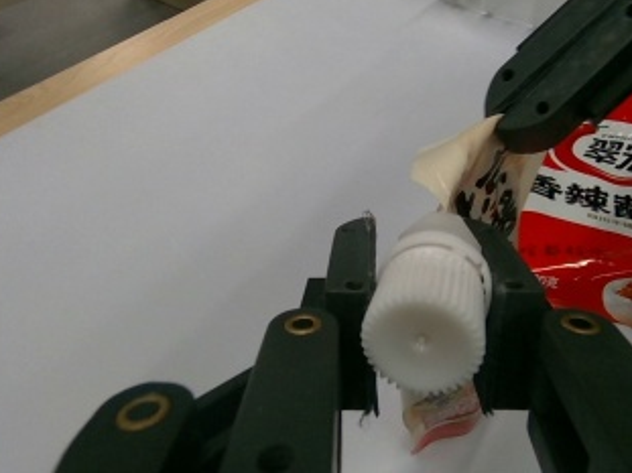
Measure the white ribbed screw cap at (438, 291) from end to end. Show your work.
Real size ≈ 3.6 cm
Edge pixels: (406, 389), (462, 221)
Apparent size = √((462 − 406)² + (389 − 221)²) = 177 px
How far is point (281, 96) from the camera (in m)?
0.361
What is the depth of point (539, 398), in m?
0.074
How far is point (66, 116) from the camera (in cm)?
35.0
